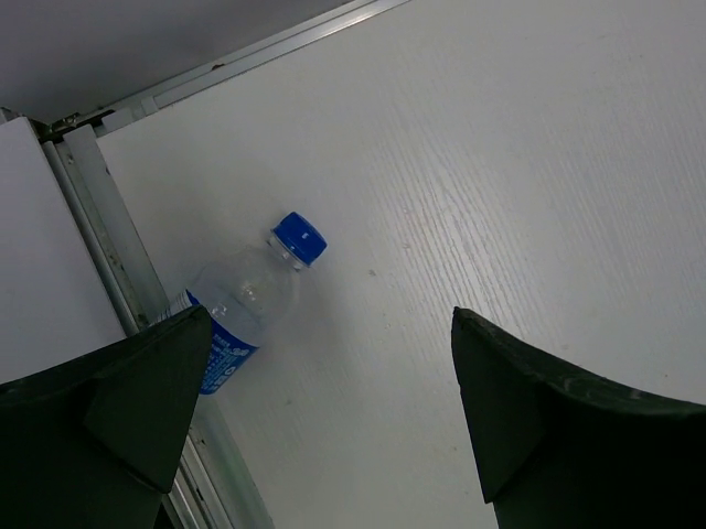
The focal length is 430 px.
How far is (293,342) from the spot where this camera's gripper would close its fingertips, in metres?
0.151

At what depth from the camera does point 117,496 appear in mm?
89

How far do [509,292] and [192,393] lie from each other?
228 mm

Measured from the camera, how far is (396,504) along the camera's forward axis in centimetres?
30.1

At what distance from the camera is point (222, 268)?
280mm

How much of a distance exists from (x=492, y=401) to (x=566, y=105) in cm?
25.5

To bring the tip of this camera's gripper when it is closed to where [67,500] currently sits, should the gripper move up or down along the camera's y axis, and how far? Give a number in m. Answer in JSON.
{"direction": "down", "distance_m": 0.024}

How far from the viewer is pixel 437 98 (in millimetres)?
285

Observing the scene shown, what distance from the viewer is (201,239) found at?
288 millimetres

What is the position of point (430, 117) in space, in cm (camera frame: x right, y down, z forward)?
(5.7, -10.0, 28.6)

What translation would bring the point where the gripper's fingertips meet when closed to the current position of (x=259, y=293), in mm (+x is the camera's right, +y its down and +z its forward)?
(-48, -1, 126)

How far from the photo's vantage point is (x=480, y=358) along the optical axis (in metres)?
0.116

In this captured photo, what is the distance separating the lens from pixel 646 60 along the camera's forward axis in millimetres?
286

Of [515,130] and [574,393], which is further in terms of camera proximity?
[515,130]

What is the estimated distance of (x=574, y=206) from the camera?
291 millimetres

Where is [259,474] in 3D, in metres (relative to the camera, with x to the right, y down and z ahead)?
(-0.059, 0.143, 0.298)

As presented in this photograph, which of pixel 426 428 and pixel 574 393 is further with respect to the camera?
pixel 426 428

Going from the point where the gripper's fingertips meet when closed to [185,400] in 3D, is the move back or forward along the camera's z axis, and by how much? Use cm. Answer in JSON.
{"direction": "back", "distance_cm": 2.3}

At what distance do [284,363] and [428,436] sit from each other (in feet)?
0.368

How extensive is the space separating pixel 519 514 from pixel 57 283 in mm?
299

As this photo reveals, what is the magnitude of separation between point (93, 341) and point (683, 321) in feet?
1.317

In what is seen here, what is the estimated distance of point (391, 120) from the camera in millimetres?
286

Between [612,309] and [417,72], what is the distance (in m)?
0.209

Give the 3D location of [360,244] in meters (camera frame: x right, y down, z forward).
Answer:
(0.010, -0.016, 0.290)

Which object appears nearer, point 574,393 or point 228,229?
point 574,393
